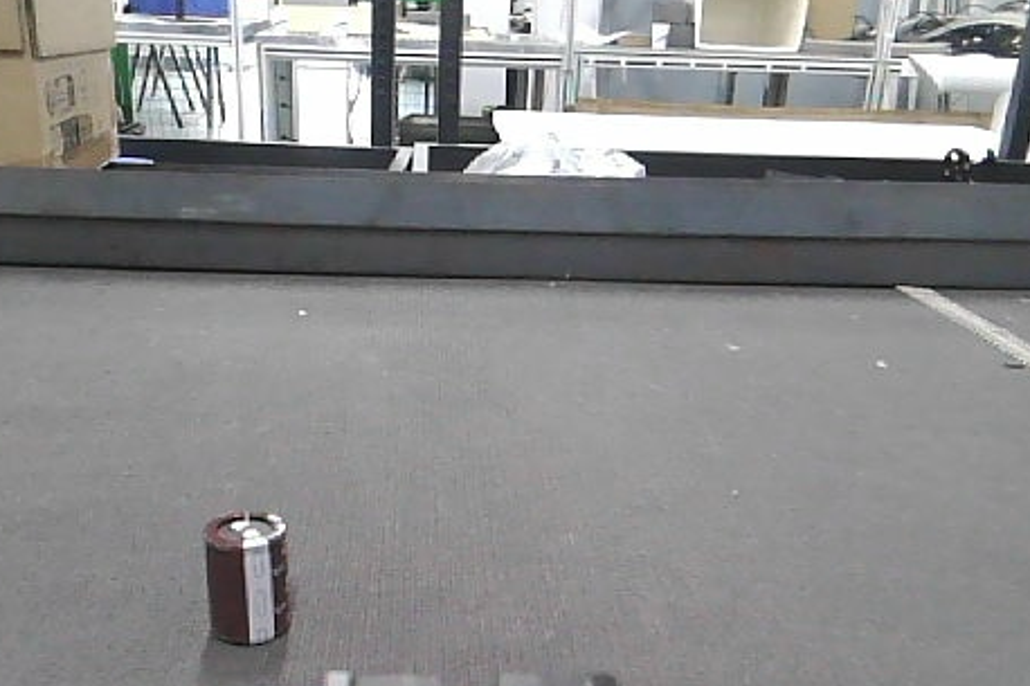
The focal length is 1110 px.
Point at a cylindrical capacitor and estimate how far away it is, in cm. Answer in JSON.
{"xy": [248, 567], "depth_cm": 41.0}
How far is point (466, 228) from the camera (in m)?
0.911
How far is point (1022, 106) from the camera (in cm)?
197.0
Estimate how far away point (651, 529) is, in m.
0.515
